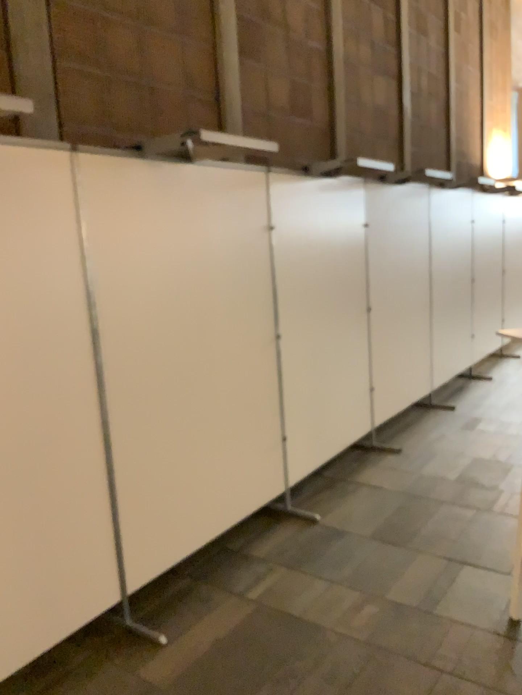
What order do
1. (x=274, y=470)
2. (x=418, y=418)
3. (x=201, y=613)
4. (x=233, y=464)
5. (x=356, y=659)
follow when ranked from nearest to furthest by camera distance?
1. (x=356, y=659)
2. (x=201, y=613)
3. (x=233, y=464)
4. (x=274, y=470)
5. (x=418, y=418)

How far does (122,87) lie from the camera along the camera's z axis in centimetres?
263

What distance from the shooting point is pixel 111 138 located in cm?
261

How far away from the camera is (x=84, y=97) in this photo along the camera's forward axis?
246 cm

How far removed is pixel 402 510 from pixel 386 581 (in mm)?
724

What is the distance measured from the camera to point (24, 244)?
2006mm

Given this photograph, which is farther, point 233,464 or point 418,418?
point 418,418

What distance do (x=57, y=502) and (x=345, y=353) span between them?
7.54 feet

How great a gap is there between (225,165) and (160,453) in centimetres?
141

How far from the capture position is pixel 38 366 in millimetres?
2066

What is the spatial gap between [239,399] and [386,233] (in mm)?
2105

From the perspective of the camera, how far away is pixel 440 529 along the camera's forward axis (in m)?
3.10

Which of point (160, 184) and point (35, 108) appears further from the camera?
point (160, 184)

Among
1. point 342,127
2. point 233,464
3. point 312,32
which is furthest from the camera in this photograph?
point 342,127

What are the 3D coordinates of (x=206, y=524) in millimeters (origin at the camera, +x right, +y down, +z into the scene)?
(-262, 907, 2883)

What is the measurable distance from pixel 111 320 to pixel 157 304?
265 mm

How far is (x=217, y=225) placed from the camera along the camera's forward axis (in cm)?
285

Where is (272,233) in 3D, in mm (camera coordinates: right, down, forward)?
(66, -585, 3219)

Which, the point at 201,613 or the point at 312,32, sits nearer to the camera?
the point at 201,613

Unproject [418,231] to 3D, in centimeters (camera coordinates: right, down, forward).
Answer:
(133, -91, 489)

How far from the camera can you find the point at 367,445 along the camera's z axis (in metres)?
4.39

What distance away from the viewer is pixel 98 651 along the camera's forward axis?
2318mm

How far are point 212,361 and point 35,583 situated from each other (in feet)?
4.01
